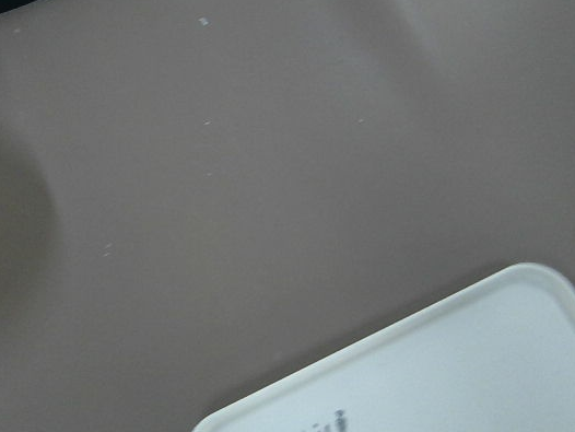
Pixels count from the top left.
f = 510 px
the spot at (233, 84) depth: 18in.
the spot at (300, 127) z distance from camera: 17in.
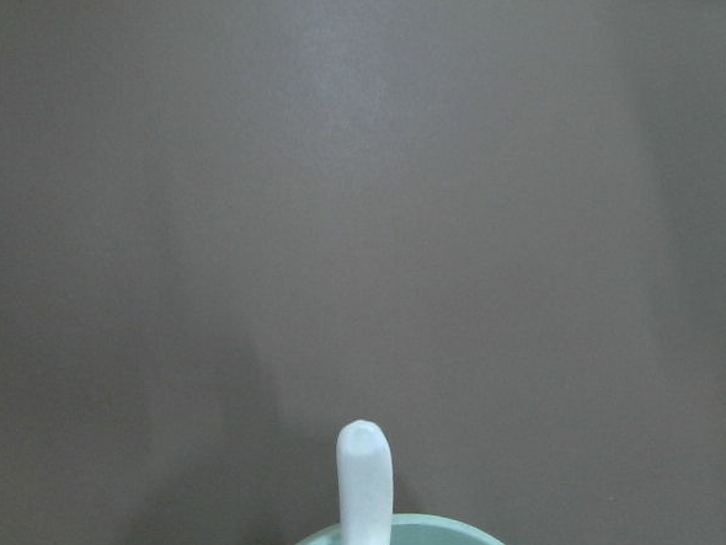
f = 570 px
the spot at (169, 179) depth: 11in.
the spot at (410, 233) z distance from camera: 11in.
